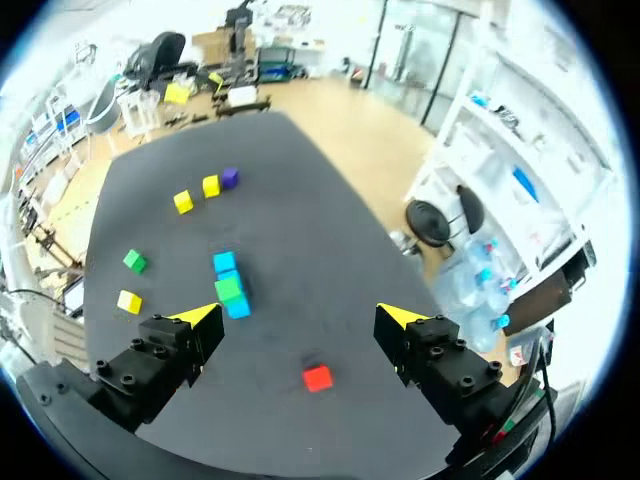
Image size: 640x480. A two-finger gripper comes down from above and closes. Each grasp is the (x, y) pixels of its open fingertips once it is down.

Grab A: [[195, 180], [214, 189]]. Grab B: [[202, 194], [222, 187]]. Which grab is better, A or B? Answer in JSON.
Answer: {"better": "B", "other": "finger_hits_object"}

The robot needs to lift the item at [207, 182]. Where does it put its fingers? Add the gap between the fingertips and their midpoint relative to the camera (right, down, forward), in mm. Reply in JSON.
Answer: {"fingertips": [[200, 192], [223, 186]], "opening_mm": 54, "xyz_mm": [-211, -98, 435]}

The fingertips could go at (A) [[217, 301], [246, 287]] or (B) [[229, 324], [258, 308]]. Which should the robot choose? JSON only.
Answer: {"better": "A", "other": "misses"}

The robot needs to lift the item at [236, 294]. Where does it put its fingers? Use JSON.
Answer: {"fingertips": [[218, 306], [250, 294]]}

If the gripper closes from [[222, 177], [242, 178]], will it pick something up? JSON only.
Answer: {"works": true}

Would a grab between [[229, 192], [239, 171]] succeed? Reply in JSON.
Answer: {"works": true}

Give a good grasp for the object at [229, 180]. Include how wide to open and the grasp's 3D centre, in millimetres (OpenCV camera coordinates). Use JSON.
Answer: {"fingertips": [[220, 180], [240, 182]], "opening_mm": 51, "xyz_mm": [-174, -119, 454]}

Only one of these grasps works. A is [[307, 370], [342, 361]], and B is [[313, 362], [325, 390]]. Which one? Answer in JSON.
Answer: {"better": "B", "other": "finger_hits_object"}

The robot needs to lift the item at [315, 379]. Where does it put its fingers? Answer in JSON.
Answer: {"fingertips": [[297, 382], [333, 372]]}

